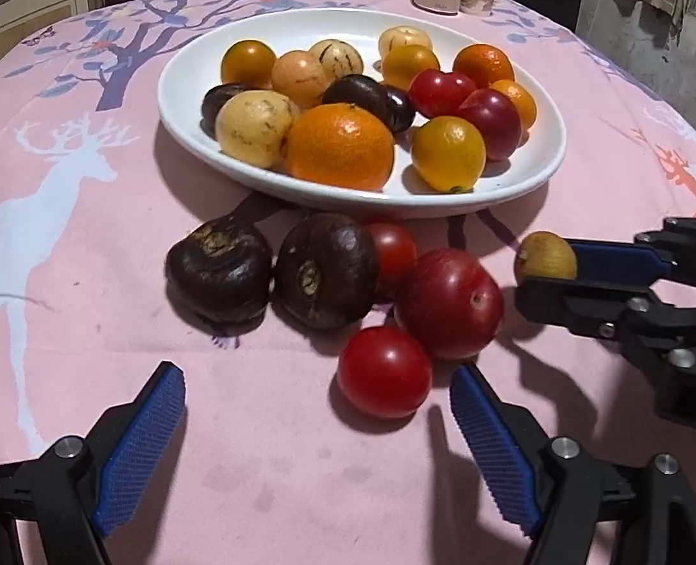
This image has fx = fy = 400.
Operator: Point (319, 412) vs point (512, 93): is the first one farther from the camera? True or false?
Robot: False.
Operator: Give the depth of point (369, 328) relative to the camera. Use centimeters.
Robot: 13 cm.
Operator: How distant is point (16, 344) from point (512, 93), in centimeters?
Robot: 29 cm.
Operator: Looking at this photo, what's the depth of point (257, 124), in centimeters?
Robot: 16 cm.
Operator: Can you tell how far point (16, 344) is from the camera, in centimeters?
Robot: 12 cm.
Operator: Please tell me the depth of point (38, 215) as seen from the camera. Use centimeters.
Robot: 16 cm.
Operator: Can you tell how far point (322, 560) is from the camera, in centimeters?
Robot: 10 cm.
